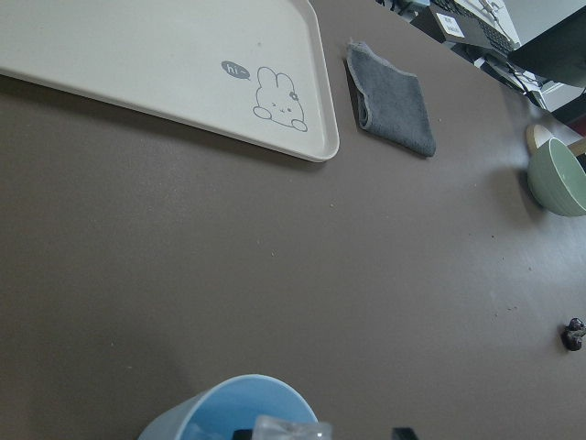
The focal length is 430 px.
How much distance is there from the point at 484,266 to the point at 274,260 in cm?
30.8

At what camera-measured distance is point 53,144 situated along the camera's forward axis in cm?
25.8

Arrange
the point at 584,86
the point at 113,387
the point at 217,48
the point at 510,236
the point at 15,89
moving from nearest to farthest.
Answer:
the point at 113,387, the point at 15,89, the point at 217,48, the point at 510,236, the point at 584,86

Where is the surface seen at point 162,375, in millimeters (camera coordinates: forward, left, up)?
(245, 75, -88)

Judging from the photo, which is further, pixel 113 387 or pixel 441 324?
pixel 441 324

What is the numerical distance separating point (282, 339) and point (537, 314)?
0.404 m

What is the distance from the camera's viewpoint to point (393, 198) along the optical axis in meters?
0.449

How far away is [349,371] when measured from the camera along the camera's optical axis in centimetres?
32.8

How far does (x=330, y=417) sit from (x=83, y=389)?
0.167m

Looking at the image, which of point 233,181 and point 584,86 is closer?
point 233,181

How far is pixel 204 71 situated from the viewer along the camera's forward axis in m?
0.353

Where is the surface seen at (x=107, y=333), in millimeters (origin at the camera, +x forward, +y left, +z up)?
(236, 103, -61)

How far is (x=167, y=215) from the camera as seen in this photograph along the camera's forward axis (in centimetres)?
28.5

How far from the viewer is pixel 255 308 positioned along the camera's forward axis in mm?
299

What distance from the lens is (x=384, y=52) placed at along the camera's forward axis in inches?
22.22

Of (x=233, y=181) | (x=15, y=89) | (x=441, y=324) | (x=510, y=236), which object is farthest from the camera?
(x=510, y=236)

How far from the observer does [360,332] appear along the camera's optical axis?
1.148 feet

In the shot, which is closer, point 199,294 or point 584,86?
point 199,294

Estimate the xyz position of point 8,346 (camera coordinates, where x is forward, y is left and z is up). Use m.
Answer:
(0.207, 0.139, -0.061)

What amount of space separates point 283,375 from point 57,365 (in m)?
0.140

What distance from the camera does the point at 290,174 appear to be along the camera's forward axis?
37.1cm

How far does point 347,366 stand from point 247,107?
228 mm

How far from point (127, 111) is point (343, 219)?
0.659 feet
